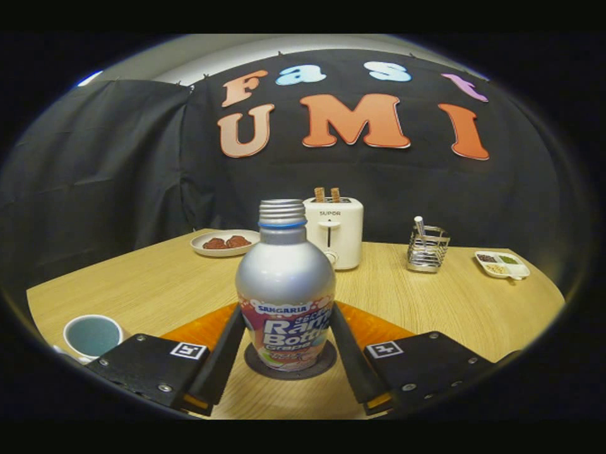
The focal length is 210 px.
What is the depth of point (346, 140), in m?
0.618
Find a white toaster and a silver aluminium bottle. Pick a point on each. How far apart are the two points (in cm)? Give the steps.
White toaster: pixel (334, 226), depth ≈ 37.2 cm
Silver aluminium bottle: pixel (286, 275), depth ≈ 10.6 cm
Offset across the image ≈ 10.4 cm
Depth offset = 37.2 − 10.6 = 26.6 cm
Straight-line distance = √(offset across the image² + depth offset²) = √(10.4² + 26.6²) = 28.6 cm
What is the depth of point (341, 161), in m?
0.652
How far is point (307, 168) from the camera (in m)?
0.714
